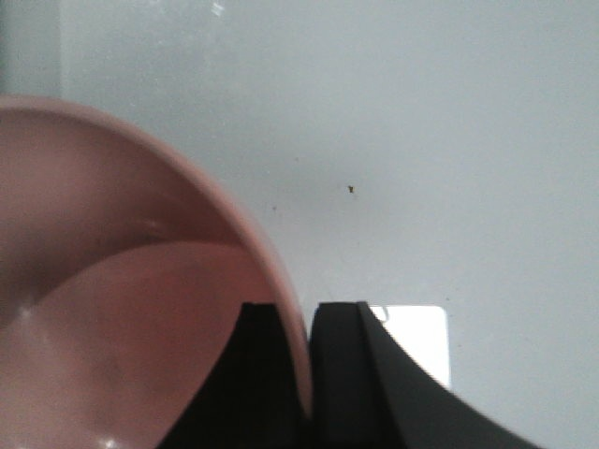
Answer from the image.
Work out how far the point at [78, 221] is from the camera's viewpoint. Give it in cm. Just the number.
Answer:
15.5
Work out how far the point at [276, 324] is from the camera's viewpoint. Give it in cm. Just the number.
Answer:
10.0
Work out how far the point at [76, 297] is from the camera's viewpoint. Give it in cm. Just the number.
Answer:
16.5
